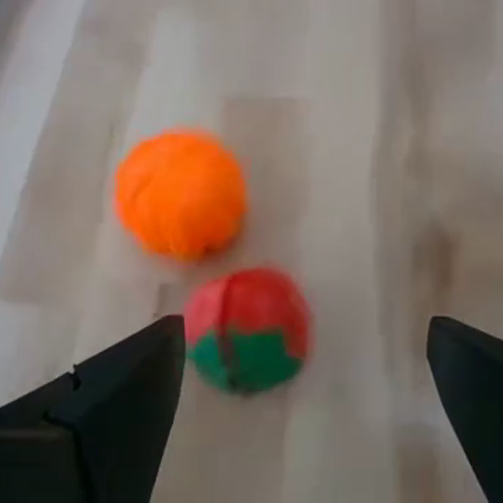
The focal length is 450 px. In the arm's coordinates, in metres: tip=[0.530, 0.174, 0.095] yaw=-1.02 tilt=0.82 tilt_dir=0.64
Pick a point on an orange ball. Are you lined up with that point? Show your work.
Orange ball: at (180, 194)
Going straight down, the gripper lands at: (311, 388)
Error right in the picture ≈ -0.044 m
Error up in the picture ≈ 0.061 m
Picture right, in the arm's axes = (cos(yaw), sin(yaw)) = (cos(-1.02), sin(-1.02)) = (0.523, -0.852)
Picture up, in the arm's axes = (-sin(yaw), cos(yaw)) = (0.852, 0.523)
Move = error right * picture right + error up * picture up = -0.044 * (0.523, -0.852) + 0.061 * (0.852, 0.523) = (0.029, 0.069) m
New position = tip + move = (0.530, 0.174) + (0.029, 0.069) = (0.559, 0.243) m
Distance to move = sqrt(0.029^2 + 0.069^2) = 0.075 m
Lined up (within 0.02 m)? 0.075 >= 0.02, so no
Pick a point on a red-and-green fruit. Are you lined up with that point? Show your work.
Red-and-green fruit: at (245, 331)
Going straight down, the gripper lands at: (311, 388)
Error right in the picture ≈ -0.020 m
Error up in the picture ≈ 0.010 m
Picture right, in the arm's axes = (cos(yaw), sin(yaw)) = (cos(-1.02), sin(-1.02)) = (0.523, -0.852)
Picture up, in the arm's axes = (-sin(yaw), cos(yaw)) = (0.852, 0.523)
Move = error right * picture right + error up * picture up = -0.020 * (0.523, -0.852) + 0.010 * (0.852, 0.523) = (-0.002, 0.022) m
New position = tip + move = (0.530, 0.174) + (-0.002, 0.022) = (0.528, 0.196) m
Distance to move = sqrt((-0.002)^2 + 0.022^2) = 0.022 m
Lined up (within 0.02 m)? 0.022 >= 0.02, so no
